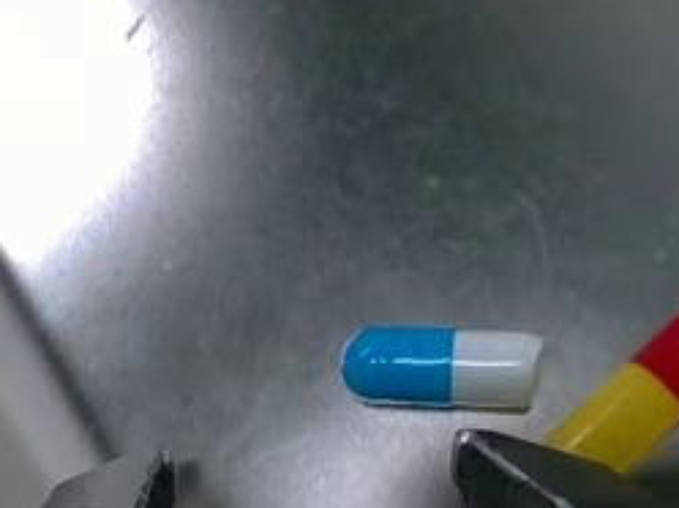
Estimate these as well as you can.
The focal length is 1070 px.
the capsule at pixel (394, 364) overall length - 2 centimetres.
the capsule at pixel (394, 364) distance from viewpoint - 11 centimetres.
